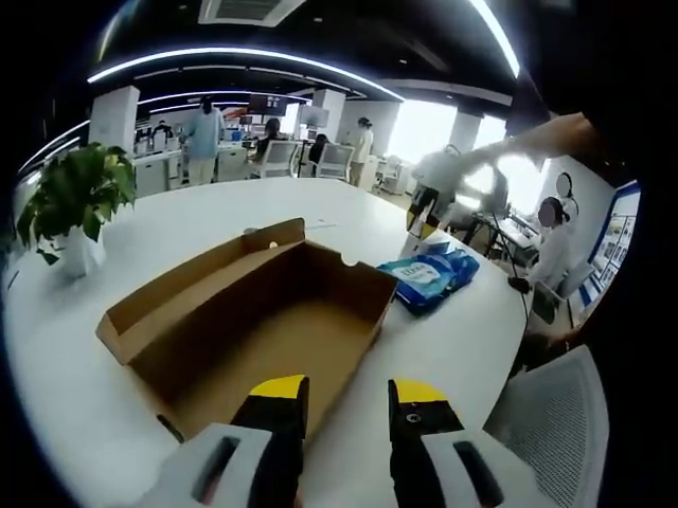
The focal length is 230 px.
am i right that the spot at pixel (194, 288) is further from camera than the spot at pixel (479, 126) no
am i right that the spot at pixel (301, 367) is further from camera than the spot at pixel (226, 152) no
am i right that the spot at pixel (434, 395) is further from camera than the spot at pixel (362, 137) no
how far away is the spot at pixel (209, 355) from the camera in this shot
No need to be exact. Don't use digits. nine inches
